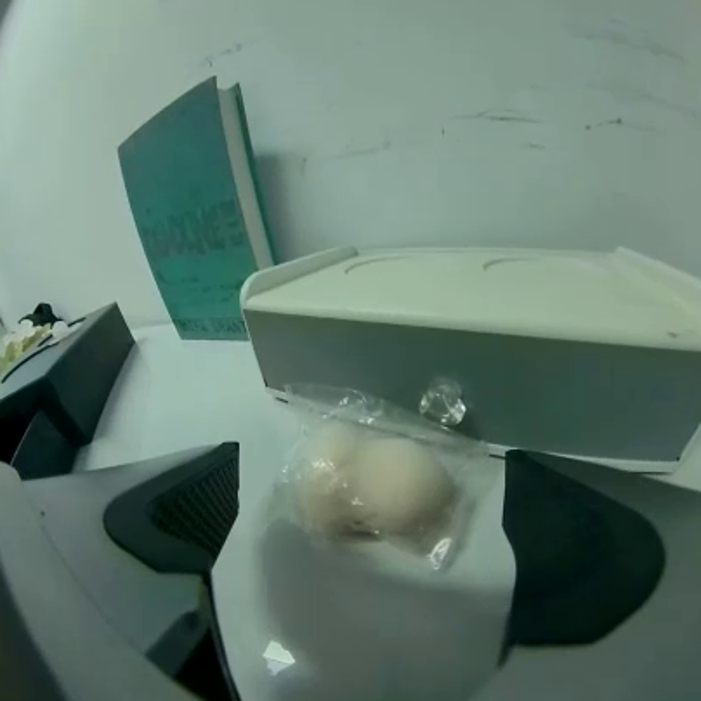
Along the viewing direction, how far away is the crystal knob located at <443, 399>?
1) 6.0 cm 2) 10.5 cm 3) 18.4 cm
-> 2
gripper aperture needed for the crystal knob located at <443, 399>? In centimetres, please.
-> 1.9 cm
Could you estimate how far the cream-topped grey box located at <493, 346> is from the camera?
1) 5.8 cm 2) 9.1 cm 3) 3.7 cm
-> 2
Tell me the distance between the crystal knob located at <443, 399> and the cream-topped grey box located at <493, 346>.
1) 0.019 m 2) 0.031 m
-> 2
